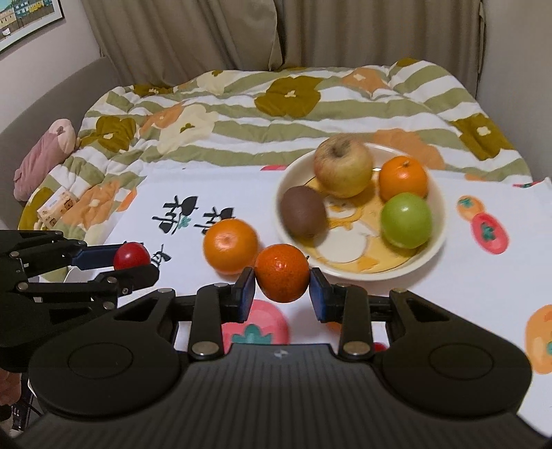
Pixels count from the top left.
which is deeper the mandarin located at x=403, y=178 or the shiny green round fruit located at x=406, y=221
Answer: The mandarin.
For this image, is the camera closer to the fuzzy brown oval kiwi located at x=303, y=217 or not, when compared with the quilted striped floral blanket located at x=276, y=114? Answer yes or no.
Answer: yes
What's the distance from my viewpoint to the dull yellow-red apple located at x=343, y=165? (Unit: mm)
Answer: 264 mm from the camera.
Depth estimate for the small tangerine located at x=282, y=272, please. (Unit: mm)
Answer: I'd say 131 mm.
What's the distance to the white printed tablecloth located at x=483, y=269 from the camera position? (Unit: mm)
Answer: Maybe 214 mm.
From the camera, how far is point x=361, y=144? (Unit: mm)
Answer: Somewhere near 272 mm.
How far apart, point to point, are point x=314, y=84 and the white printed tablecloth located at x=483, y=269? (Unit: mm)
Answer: Best guess: 833 mm.
